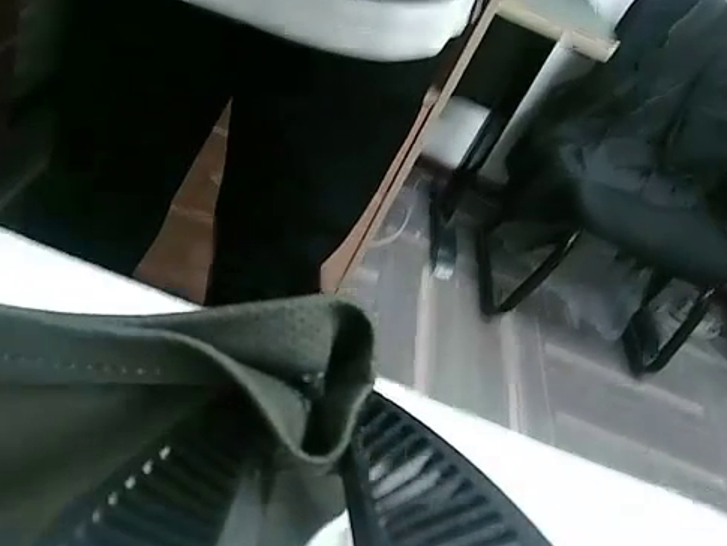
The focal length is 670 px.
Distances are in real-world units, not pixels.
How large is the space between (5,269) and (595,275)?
6.002 feet

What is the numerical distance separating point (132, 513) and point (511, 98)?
178.4 cm

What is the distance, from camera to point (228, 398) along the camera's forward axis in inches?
4.72

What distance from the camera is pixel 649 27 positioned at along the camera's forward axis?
1.659m

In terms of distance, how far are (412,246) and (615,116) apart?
23.60 inches

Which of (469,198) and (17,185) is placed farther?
(469,198)

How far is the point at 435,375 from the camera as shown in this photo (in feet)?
4.920

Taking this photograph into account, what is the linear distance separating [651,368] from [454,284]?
1.730 feet

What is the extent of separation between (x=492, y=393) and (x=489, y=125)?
0.761m

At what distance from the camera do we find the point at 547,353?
5.582ft

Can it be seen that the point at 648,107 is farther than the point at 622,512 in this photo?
Yes

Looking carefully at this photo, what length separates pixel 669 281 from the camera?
1829 millimetres

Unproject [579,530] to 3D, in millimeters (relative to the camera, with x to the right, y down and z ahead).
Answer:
(120, 143, 378)

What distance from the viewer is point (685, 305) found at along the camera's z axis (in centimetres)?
194.0

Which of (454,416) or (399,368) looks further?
(399,368)

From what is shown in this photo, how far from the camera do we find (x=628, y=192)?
63.93 inches

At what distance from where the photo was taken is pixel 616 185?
5.338 ft

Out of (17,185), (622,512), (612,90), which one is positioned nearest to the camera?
(622,512)

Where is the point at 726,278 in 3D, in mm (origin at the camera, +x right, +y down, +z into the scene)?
(806, 12, 1528)

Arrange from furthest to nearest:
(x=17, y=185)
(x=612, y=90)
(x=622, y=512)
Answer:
1. (x=612, y=90)
2. (x=17, y=185)
3. (x=622, y=512)

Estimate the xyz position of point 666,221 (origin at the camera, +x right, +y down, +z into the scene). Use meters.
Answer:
(0.695, -0.118, 1.578)

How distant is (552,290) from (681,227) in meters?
0.423

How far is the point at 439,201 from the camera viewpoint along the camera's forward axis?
79.50 inches
